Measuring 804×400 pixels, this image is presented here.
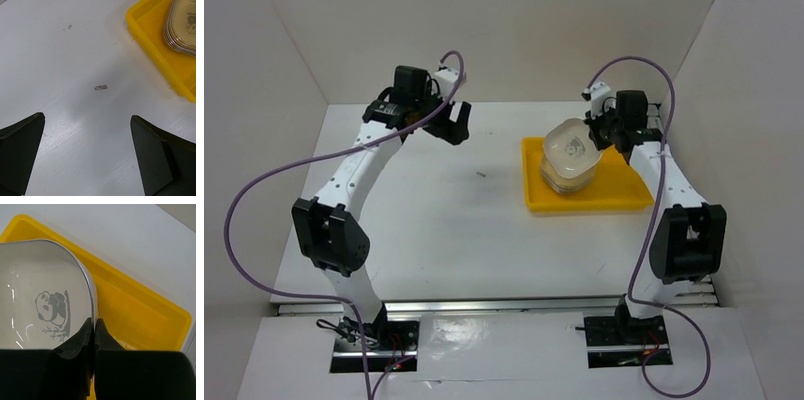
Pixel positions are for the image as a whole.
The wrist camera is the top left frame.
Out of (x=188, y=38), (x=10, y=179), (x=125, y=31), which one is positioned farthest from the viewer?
(x=125, y=31)

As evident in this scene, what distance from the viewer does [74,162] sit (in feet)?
1.23

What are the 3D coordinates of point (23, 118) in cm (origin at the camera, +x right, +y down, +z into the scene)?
(-17.7, 4.9, 37.3)

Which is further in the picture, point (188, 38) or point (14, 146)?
point (188, 38)

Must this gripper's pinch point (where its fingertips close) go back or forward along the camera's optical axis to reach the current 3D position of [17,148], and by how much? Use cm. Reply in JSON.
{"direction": "back", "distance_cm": 5.0}

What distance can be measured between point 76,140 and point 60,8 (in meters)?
0.32

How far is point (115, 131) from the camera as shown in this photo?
0.38 m

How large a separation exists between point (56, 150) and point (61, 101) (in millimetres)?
117

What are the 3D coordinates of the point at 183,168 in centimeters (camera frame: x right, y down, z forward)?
(3.3, 2.8, 6.3)

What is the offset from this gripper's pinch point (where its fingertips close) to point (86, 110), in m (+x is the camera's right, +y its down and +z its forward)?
(-0.017, 0.012, 0.234)

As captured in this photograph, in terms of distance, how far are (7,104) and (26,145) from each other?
30.8 centimetres

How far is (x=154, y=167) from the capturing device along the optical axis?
92 millimetres

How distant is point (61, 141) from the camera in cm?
37.6

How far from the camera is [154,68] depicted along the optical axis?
1.301ft

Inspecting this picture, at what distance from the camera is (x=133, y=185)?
382 mm

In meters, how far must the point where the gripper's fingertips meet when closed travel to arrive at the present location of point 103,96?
0.24

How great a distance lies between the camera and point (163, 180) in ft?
0.26

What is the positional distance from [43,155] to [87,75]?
0.22 m

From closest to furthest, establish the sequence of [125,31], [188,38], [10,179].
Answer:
[10,179] < [188,38] < [125,31]

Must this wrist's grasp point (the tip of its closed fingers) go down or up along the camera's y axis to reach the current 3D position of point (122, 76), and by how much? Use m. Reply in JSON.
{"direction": "up", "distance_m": 0.071}

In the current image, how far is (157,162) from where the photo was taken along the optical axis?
0.290ft

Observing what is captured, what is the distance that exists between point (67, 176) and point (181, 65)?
38.7cm

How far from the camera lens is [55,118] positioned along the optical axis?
37.8 centimetres

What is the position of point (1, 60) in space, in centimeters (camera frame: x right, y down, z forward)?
(-23.2, -9.1, 37.5)

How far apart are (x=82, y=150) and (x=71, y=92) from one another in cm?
14.0

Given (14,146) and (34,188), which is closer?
(14,146)

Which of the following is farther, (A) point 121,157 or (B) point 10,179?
(A) point 121,157
